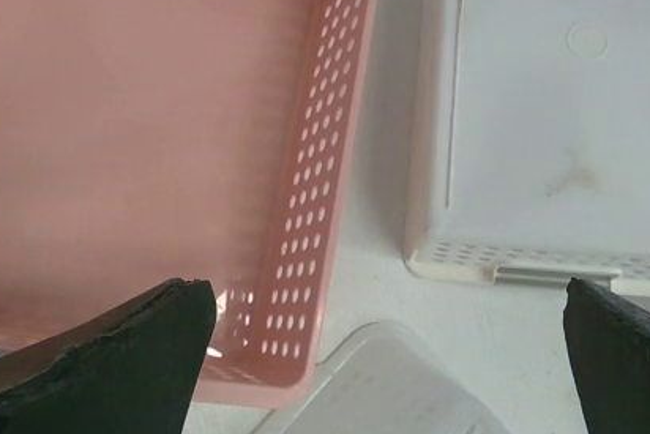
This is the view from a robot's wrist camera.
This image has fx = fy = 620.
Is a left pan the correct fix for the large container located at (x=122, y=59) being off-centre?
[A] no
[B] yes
B
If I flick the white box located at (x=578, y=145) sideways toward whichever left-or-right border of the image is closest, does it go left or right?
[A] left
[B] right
B
